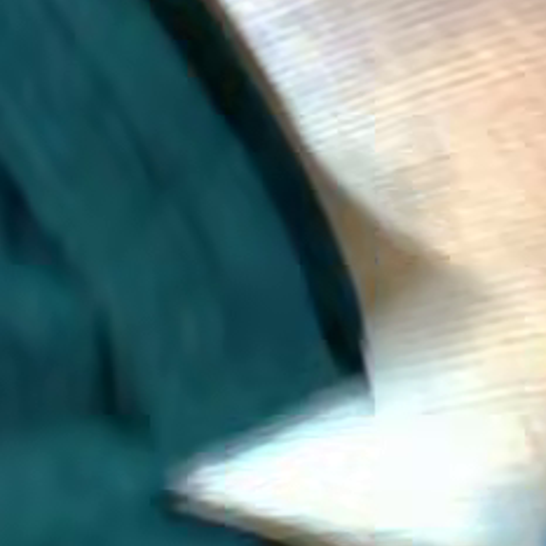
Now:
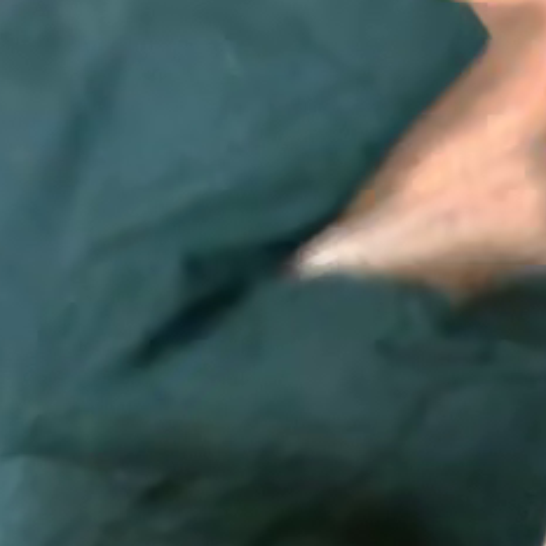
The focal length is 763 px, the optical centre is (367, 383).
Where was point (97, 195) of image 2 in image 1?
out of view
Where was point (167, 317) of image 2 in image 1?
out of view
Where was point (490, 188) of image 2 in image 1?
out of view
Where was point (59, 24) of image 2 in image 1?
out of view
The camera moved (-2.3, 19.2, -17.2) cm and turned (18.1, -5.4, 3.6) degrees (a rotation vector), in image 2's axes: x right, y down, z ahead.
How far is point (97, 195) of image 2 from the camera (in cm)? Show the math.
Same point in image 1: out of view, so can't triangulate
Estimated depth ≈ 41.3 cm
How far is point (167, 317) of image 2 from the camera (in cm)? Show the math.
Same point in image 1: out of view, so can't triangulate
Estimated depth ≈ 40.2 cm
